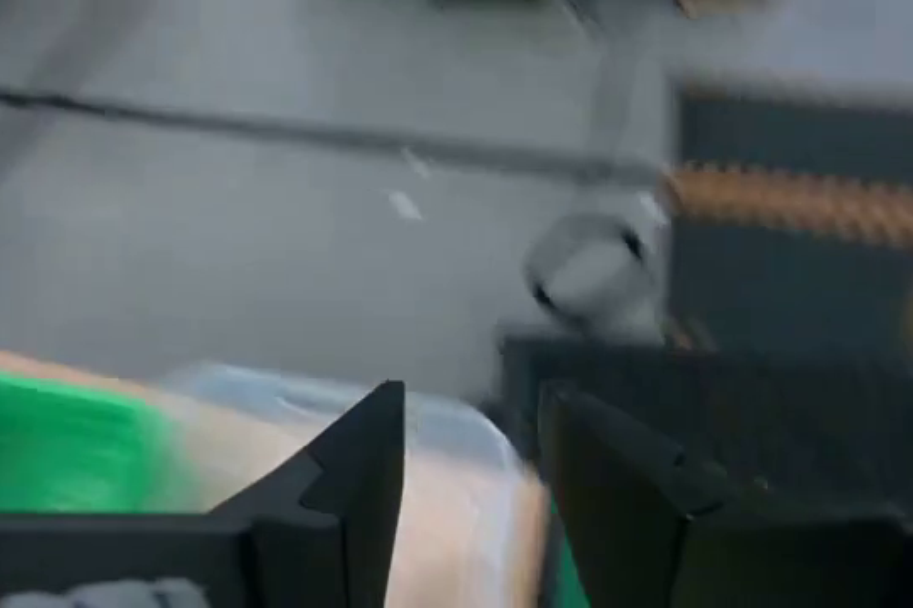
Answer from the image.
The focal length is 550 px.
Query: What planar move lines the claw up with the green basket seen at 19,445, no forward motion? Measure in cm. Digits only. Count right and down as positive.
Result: [-17.9, 7.9]
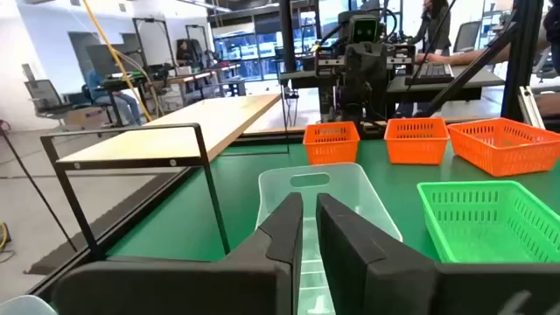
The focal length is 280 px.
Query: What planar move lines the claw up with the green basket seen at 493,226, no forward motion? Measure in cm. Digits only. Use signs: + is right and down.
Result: [25.8, 14.6]
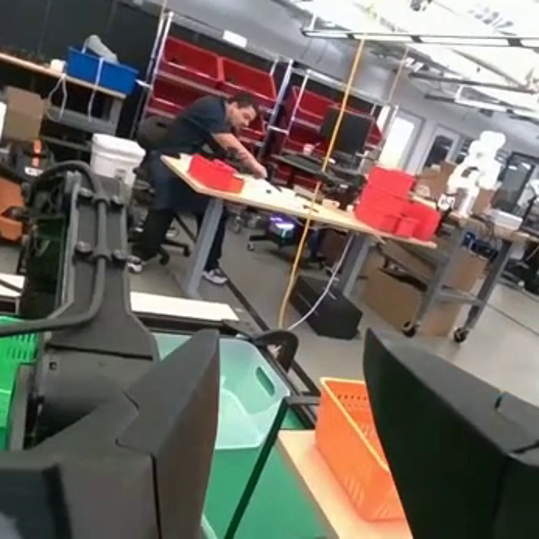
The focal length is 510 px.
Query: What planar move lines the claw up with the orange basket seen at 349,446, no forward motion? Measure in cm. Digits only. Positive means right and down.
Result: [7.1, 20.8]
